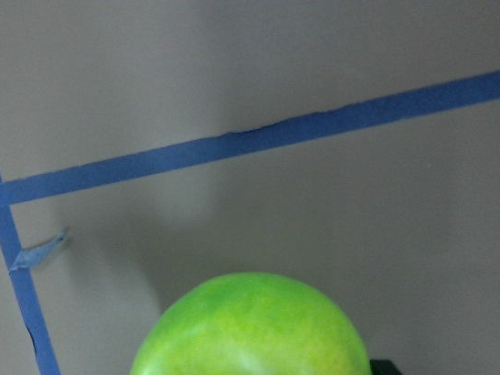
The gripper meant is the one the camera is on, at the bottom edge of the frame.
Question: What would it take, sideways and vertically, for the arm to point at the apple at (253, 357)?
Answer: 0.001 m to the right, then 0.018 m up

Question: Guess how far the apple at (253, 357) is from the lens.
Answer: 0.132 m

